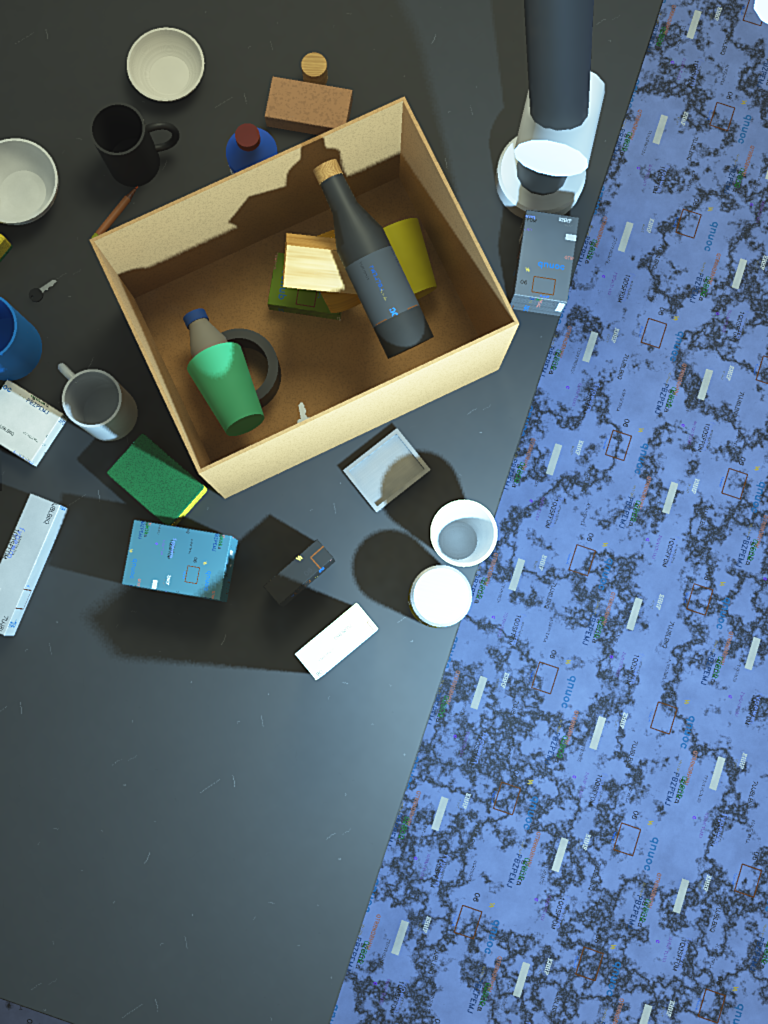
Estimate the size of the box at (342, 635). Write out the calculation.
Physical span ~ 8.8 cm
Opposite edges: (306, 666), (366, 616)
Span in the image = sqrt((366 - 306)**2 + (666 - 616)**2) = 78 px
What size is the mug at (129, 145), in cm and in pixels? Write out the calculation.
Physical span ~ 9.9 cm
Opposite edges: (90, 126), (159, 160)
Span in the image = sqrt((159 - 90)**2 + (160 - 126)**2) = 77 px
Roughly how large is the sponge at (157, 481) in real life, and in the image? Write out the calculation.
Physical span ~ 11.3 cm
Opposite edges: (124, 452), (189, 509)
Span in the image = sqrt((189 - 124)**2 + (509 - 452)**2) = 86 px
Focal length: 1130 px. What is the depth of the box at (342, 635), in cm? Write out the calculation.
Depth = focal length * physical span / span in the image = 1130 * 8.8 / 78 = 127.5 cm
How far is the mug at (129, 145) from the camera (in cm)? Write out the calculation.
Depth = focal length * physical span / span in the image = 1130 * 9.9 / 77 = 145.3 cm
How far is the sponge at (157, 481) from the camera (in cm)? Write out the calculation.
Depth = focal length * physical span / span in the image = 1130 * 11.3 / 86 = 148.5 cm
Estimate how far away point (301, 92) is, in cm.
151.4
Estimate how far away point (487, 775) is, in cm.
217.3
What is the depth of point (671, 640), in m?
2.205
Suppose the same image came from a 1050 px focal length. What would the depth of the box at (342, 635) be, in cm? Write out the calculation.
Depth = focal length * physical span / span in the image = 1050 * 8.8 / 78 = 118.5 cm
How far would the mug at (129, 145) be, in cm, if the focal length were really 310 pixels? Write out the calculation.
Depth = focal length * physical span / span in the image = 310 * 9.9 / 77 = 39.9 cm
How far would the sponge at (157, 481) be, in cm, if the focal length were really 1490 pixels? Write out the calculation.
Depth = focal length * physical span / span in the image = 1490 * 11.3 / 86 = 195.8 cm
